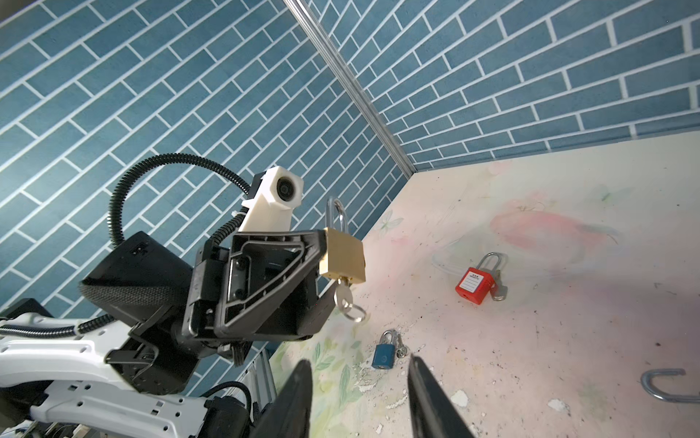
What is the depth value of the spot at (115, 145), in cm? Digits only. 54.6
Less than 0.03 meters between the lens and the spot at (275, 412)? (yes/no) no
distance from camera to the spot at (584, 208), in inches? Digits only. 14.5
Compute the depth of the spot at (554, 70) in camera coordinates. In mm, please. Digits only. 421
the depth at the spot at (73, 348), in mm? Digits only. 254
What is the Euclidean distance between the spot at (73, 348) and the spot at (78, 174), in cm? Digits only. 46.1
